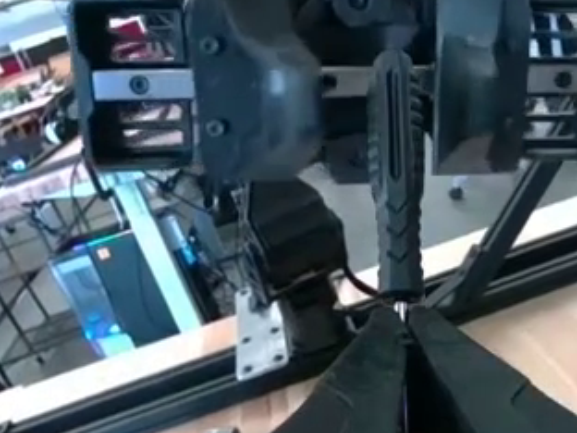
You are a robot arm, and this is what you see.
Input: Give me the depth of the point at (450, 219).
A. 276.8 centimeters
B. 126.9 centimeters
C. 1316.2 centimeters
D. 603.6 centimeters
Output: A. 276.8 centimeters
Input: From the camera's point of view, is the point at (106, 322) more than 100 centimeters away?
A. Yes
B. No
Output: A. Yes
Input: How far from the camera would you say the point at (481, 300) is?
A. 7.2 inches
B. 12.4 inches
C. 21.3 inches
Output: C. 21.3 inches
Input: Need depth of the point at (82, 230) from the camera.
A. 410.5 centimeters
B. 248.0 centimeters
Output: B. 248.0 centimeters
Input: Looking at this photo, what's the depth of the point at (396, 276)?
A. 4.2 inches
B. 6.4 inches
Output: A. 4.2 inches
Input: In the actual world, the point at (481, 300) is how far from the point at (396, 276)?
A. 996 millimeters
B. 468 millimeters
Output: B. 468 millimeters
